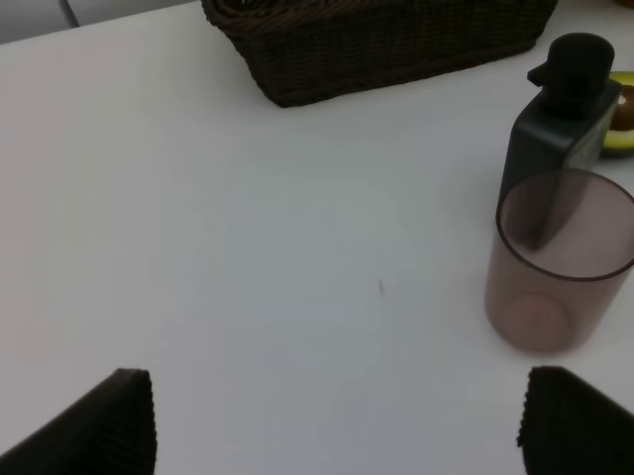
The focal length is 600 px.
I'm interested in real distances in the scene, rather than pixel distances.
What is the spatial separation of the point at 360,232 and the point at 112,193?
19.2 cm

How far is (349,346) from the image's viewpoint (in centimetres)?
37.4

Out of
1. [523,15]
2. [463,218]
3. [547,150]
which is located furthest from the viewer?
[523,15]

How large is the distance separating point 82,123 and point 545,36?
0.406 metres

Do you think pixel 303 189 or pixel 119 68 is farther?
pixel 119 68

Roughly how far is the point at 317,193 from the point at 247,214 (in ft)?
0.179

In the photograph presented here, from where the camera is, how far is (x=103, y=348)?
385 mm

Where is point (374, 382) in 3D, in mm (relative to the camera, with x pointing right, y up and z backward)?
(35, -88, -359)

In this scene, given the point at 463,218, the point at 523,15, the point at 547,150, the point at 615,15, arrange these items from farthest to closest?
the point at 615,15 → the point at 523,15 → the point at 463,218 → the point at 547,150

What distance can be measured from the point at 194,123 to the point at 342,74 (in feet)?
0.420

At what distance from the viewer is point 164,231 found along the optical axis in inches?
17.21

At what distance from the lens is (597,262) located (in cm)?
33.2

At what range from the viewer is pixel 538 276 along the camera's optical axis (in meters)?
0.290

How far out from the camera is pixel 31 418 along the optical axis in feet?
1.188

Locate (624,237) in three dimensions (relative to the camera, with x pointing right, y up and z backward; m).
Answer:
(0.154, -0.001, -0.303)

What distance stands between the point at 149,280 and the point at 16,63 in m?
0.294

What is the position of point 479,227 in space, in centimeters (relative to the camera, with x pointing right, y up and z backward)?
(11.4, 0.5, -42.0)

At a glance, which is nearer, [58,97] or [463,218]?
[463,218]

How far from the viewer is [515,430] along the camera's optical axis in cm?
33.6

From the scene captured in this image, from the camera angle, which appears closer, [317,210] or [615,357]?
[615,357]

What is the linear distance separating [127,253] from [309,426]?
0.181 metres

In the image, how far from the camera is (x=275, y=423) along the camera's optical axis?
349 millimetres

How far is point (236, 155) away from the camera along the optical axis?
1.565 feet
